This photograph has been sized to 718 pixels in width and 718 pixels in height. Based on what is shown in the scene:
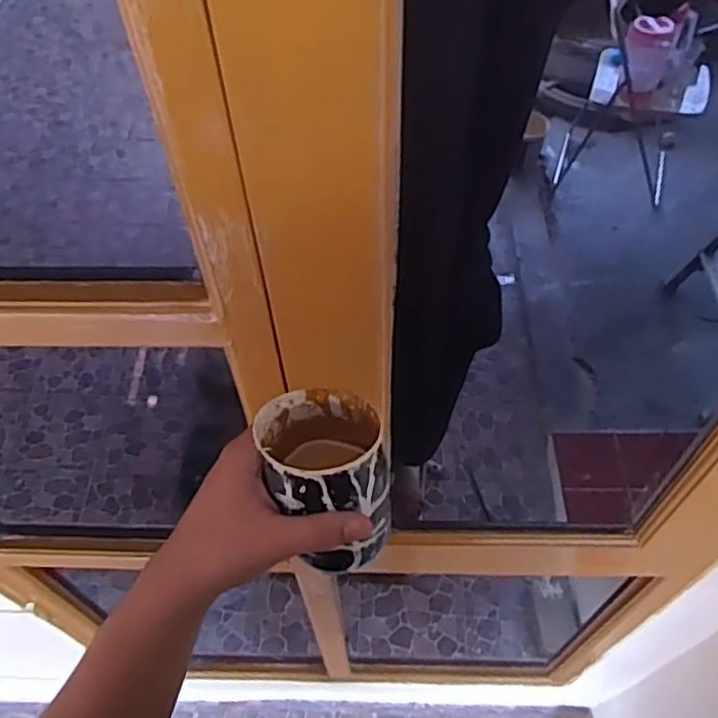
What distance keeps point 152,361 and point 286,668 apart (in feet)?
4.376

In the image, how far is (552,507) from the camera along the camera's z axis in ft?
6.618

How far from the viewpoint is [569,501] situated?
200.4 cm

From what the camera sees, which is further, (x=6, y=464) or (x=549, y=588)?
(x=6, y=464)

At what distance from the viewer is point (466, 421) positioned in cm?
229.9

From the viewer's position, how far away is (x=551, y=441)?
7.084ft

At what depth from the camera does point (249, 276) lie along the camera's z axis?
0.449 m

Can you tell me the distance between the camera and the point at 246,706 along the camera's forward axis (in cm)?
171.1

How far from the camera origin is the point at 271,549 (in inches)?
14.20

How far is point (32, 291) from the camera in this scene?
494 millimetres

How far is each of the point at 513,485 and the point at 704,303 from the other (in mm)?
919

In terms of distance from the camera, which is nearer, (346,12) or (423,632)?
(346,12)

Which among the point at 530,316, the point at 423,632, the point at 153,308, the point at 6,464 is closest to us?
the point at 153,308

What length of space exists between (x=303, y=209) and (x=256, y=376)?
0.562 ft

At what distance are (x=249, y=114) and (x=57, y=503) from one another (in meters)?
2.084

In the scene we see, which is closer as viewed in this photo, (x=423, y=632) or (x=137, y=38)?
(x=137, y=38)

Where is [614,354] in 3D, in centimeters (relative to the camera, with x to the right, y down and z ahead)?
(85.4, -1.5, 231.3)

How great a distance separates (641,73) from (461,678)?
212.6 centimetres

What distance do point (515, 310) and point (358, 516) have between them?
2.306 m

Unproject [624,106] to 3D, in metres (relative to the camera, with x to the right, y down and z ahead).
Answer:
(0.975, -0.927, 2.542)

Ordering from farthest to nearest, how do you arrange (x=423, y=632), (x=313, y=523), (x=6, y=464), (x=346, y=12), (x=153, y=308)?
(x=6, y=464) → (x=423, y=632) → (x=153, y=308) → (x=313, y=523) → (x=346, y=12)

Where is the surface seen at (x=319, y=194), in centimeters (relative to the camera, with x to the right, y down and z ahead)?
(-2.2, -9.1, 38.3)

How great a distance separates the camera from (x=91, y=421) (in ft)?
7.756
